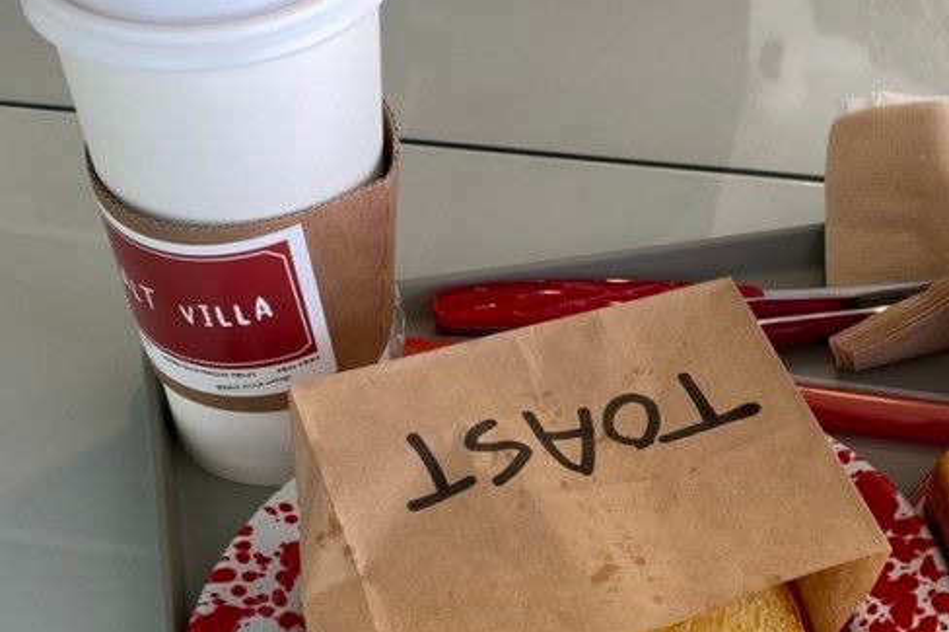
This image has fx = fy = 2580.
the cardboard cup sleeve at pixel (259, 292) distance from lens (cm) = 69
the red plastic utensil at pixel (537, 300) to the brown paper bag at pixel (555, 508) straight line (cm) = 18
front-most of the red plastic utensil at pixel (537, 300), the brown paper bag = brown paper bag
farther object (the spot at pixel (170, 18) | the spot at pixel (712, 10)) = spot at pixel (712, 10)
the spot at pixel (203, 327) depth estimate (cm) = 70
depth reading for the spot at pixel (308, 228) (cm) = 68
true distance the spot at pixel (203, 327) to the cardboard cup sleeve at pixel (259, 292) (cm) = 2
